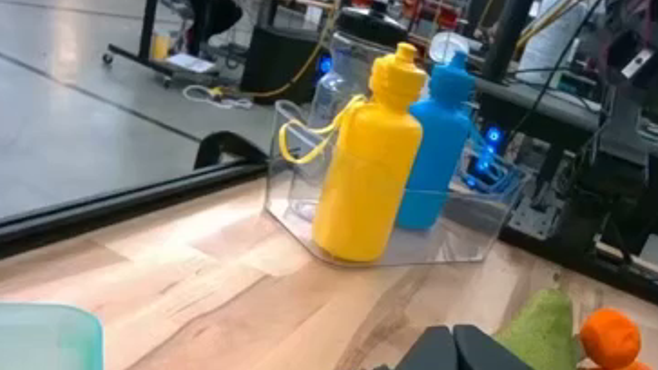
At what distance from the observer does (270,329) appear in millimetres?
404

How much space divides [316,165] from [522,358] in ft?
0.950

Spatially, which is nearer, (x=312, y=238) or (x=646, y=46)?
(x=646, y=46)

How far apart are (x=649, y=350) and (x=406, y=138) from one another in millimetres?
322

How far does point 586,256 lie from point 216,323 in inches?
19.34

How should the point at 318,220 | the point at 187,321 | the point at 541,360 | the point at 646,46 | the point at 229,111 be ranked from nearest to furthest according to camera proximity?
the point at 541,360 → the point at 187,321 → the point at 646,46 → the point at 318,220 → the point at 229,111

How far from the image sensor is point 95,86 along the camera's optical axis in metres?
3.686

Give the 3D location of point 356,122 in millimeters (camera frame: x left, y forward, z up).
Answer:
(-24, 489, 50)

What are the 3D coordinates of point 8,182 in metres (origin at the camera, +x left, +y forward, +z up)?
(1.172, 2.320, 0.002)

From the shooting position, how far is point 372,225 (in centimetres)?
51.1

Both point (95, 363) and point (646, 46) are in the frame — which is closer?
point (95, 363)

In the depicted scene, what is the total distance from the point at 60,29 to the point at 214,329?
15.929 ft

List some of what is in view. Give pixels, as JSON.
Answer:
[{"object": "clear bin", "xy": [358, 249]}]

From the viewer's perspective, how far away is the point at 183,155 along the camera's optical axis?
3.047 meters

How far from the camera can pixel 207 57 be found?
440.4 centimetres

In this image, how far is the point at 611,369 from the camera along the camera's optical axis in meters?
0.387

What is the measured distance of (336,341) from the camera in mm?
408

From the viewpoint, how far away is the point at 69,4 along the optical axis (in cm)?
501.3
